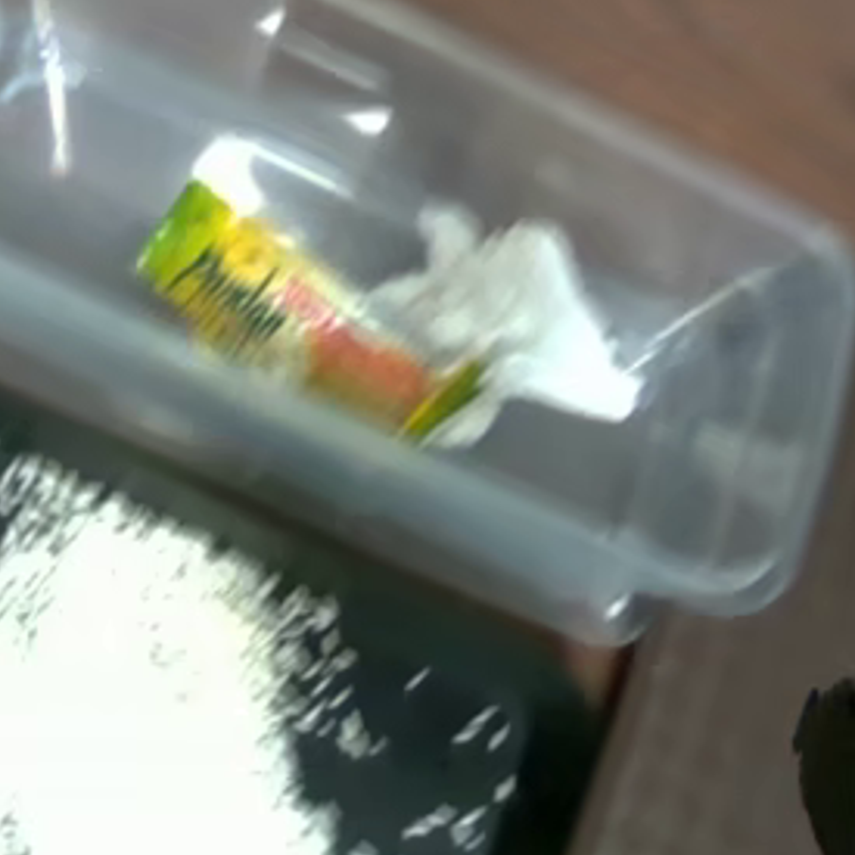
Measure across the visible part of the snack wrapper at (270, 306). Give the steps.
Actual span: about 12.9 cm
Opposite edges: (155, 231), (444, 421)
Span in the image = sqrt((444 - 155)^2 + (421 - 231)^2) = 346 px
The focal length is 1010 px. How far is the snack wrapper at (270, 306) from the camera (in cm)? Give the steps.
Distance = focal length * actual span / span in the image = 1010 * 12.9 / 346 = 37.7 cm
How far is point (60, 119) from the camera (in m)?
0.40
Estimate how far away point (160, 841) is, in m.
0.33
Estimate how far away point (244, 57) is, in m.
0.37
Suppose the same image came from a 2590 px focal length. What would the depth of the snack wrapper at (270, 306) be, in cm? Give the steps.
Distance = focal length * actual span / span in the image = 2590 * 12.9 / 346 = 96.6 cm
